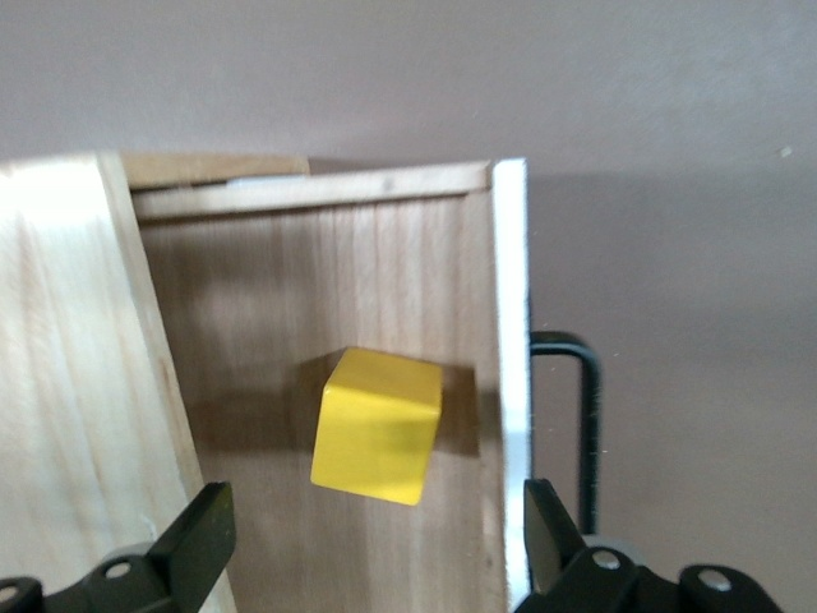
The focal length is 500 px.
Q1. In this image, is the block less than 9 centimeters from the tips of the fingers?
A1. yes

Q2. What advance is still needed to bring the fingertips level with the drawer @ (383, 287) in centimeters?
A2. 7.6 centimeters from the fingertips.

Q3. wrist camera: gripper needs up or down to point at the drawer?
A3. In the picture, up.

